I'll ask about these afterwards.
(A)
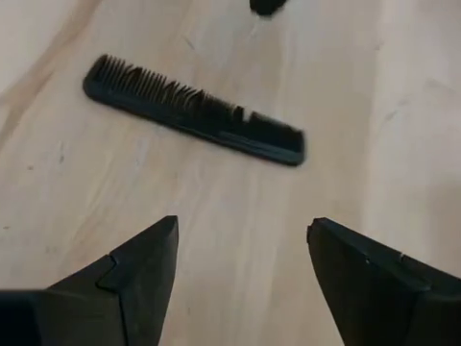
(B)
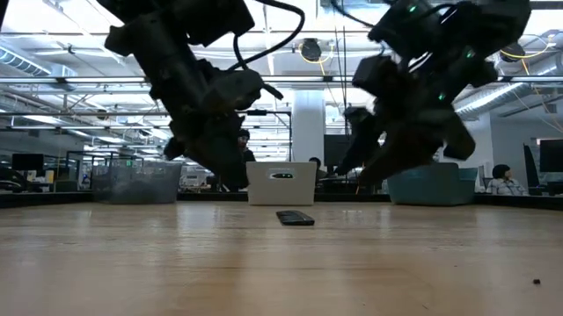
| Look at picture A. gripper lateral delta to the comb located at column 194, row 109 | left: 2.1 centimeters |
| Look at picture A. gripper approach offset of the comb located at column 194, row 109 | 8.4 centimeters |
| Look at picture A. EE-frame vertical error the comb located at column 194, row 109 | up: 2.8 centimeters |
